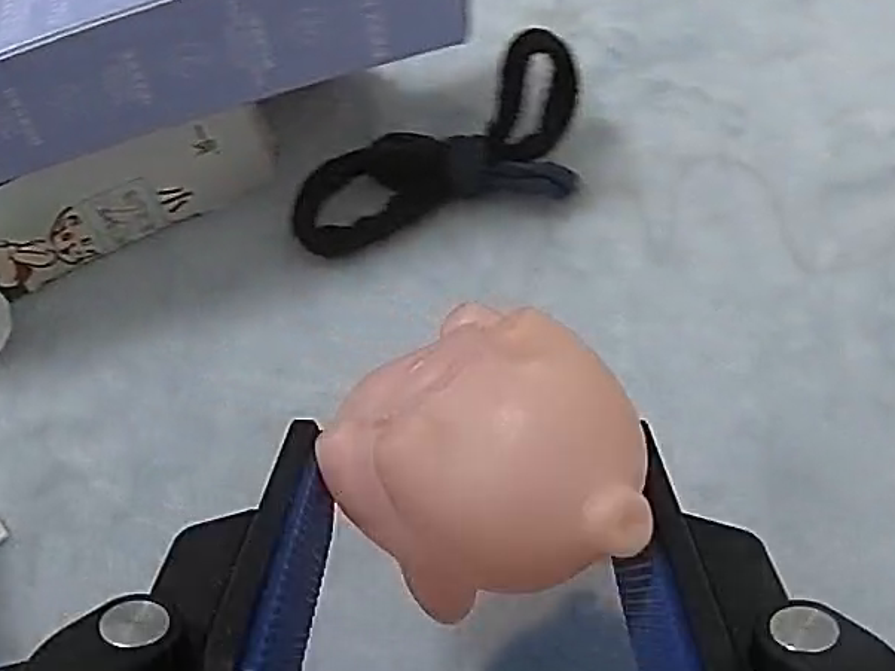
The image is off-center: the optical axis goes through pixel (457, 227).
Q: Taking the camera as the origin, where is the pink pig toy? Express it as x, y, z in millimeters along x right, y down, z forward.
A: (2, 22, 93)
